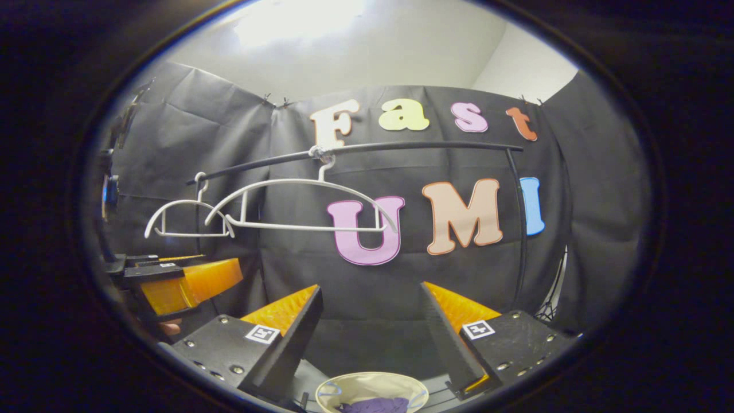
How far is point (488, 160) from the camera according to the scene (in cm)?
66.6

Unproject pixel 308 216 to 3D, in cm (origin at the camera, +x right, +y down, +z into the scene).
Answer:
(-24.0, 2.5, 71.1)

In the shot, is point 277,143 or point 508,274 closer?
point 508,274

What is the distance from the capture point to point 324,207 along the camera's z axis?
2.331ft

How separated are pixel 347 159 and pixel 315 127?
299 millimetres

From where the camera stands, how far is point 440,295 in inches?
4.78

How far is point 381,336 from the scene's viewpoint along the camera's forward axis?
59.8 cm

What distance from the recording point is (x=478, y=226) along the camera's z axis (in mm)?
631

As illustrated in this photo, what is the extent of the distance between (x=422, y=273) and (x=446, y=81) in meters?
2.118

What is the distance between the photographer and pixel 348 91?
85.3 cm

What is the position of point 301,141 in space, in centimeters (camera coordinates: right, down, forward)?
(-33.1, -39.1, 81.5)

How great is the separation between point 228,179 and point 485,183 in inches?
40.31

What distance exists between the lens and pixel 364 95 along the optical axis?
2.716 ft

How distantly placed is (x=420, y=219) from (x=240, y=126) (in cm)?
93.4

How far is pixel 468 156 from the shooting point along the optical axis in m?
0.684

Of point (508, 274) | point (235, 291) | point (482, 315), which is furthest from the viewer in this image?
point (508, 274)

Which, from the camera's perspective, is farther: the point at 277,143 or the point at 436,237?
the point at 277,143

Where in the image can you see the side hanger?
(186, 219)
